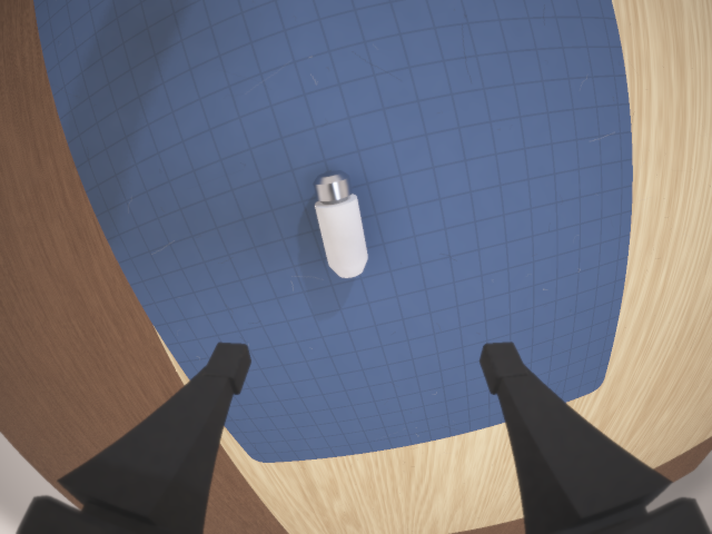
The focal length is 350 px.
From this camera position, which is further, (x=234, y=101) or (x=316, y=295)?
(x=316, y=295)

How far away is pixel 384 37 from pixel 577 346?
25.6 centimetres

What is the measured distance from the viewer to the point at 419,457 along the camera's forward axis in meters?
0.299

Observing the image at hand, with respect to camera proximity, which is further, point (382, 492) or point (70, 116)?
point (382, 492)

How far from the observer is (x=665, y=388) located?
0.910 feet

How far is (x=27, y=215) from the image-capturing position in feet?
3.636

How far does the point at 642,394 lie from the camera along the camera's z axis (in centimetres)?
27.6

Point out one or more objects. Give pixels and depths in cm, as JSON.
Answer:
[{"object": "plug", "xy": [340, 224], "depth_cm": 16.8}]

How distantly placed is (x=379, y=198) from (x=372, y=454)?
0.238 metres

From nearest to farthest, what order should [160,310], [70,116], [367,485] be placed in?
[70,116] → [160,310] → [367,485]

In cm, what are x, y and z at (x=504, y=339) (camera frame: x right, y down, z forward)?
(10.5, 5.2, 22.9)

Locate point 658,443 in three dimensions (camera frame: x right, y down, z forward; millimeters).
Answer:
(460, 269, 342)

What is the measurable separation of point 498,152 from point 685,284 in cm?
23.3

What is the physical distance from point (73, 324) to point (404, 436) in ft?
6.148

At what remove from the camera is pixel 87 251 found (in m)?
1.199

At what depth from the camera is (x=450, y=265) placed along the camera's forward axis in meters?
0.202

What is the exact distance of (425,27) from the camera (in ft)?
0.466

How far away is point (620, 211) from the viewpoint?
7.24 inches
